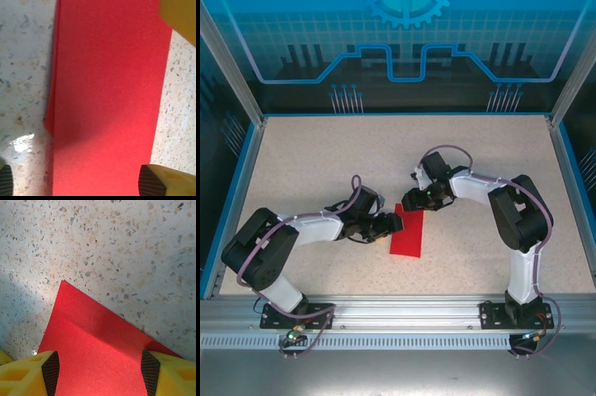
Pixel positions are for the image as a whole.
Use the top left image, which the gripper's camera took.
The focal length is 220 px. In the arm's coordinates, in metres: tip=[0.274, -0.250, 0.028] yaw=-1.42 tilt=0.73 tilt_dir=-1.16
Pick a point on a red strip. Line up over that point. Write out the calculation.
Red strip: at (110, 101)
Where the gripper would land: (52, 157)
Gap right in the picture ≈ 0.039 m
Gap up in the picture ≈ 0.021 m
Picture right, in the arm's axes = (cos(yaw), sin(yaw)) = (cos(-1.42), sin(-1.42)) = (0.150, -0.989)
Picture up, in the arm's axes = (-sin(yaw), cos(yaw)) = (0.989, 0.150)
Move = gap right * picture right + gap up * picture up = 0.039 * (0.150, -0.989) + 0.021 * (0.989, 0.150) = (0.027, -0.035) m
Target = tip + move = (0.274, -0.250) + (0.027, -0.035) = (0.301, -0.285) m
Distance to move = sqrt(0.027^2 + (-0.035)^2) = 0.044 m
Lined up to begin with (within 0.02 m)? 0.044 >= 0.02, so no
